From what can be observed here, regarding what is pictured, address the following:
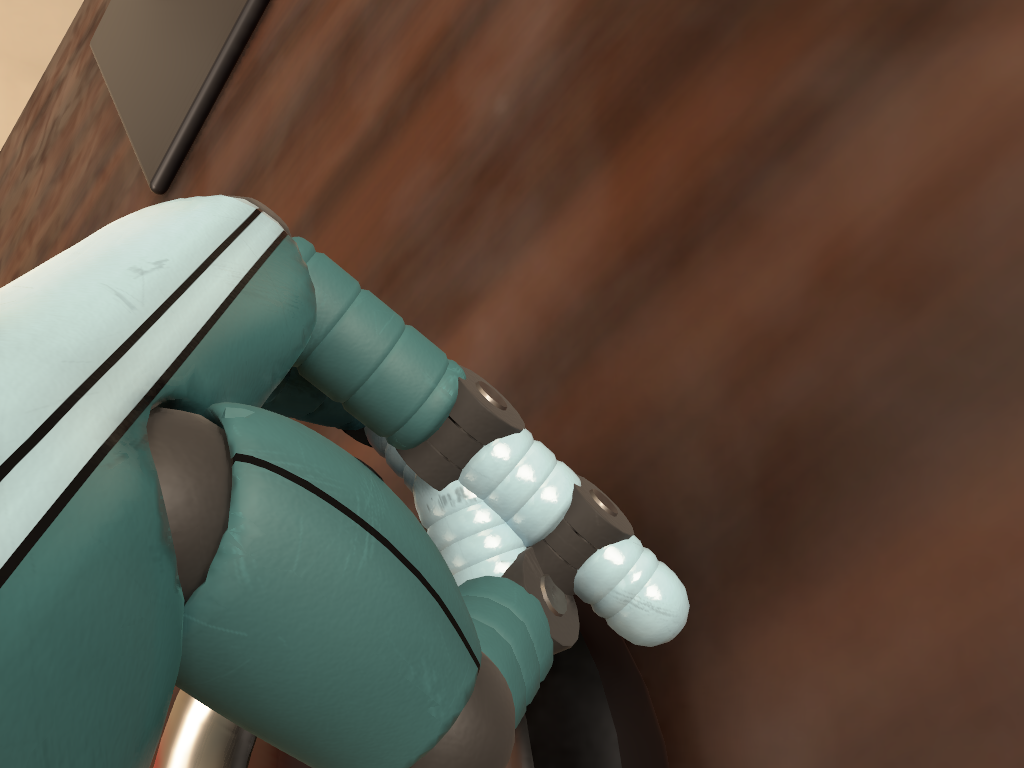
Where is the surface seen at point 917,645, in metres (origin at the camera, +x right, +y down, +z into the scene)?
(0.054, 0.035, 0.127)

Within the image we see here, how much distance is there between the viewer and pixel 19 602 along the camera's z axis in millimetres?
60

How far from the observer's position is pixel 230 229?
0.352 ft

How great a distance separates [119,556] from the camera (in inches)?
2.65

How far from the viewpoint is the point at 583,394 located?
0.187 m

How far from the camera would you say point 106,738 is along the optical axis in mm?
66

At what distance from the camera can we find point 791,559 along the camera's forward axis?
144 mm

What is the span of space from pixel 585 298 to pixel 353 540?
12.0 centimetres

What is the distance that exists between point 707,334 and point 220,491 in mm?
109

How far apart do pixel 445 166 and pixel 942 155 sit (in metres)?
0.135

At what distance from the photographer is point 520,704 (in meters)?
0.109

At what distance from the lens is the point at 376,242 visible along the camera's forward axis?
265 mm

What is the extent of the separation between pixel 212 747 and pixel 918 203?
158 millimetres

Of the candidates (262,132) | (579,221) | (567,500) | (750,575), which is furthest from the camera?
(262,132)

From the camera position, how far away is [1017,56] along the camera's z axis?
14.2 centimetres

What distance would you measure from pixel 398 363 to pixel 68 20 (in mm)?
2534

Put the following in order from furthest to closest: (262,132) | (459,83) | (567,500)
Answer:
(262,132) → (459,83) → (567,500)

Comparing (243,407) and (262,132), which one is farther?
(262,132)

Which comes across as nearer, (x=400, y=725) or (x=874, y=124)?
(x=400, y=725)

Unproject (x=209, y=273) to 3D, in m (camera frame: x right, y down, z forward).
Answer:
(-0.031, -0.011, 0.098)

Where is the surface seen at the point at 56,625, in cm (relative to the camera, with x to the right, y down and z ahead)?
(-2.9, 1.6, 6.2)

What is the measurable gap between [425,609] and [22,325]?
0.139 ft

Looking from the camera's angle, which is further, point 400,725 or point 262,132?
point 262,132
